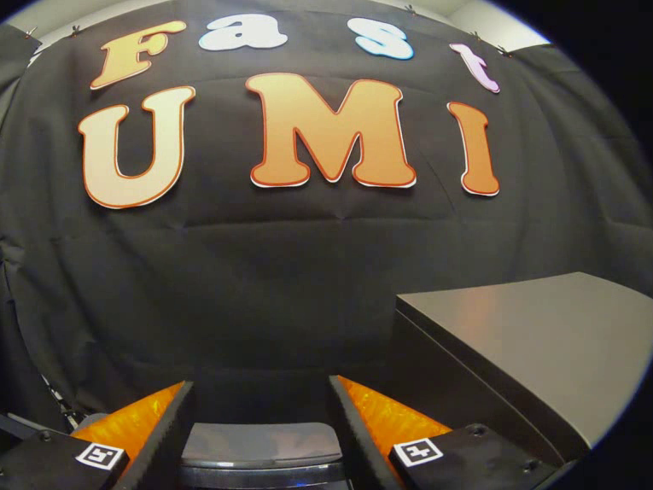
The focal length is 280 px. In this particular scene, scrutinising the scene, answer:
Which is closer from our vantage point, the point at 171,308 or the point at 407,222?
the point at 171,308

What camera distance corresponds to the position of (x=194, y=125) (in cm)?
54.3

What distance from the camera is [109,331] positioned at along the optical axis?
1.728ft

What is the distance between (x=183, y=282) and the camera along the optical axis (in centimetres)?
55.7

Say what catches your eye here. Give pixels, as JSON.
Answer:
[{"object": "grey flat-topped cabinet", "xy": [546, 334]}]

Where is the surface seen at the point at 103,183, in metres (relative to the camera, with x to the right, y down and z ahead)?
(-0.515, -0.195, 0.500)

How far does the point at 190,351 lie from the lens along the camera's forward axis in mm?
567

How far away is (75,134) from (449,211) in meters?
1.035

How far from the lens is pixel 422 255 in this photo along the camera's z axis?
67.4cm

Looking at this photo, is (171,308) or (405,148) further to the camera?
(405,148)

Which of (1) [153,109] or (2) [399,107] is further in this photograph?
(2) [399,107]

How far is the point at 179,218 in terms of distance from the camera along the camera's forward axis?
0.549 metres

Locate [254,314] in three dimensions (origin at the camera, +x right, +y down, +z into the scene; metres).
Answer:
(-0.157, 0.178, 0.592)

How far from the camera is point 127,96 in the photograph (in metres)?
0.503

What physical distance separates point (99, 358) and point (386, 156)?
0.989 meters

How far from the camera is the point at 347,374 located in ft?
2.112

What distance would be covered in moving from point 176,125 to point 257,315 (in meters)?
0.548

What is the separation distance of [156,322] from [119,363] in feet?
0.693
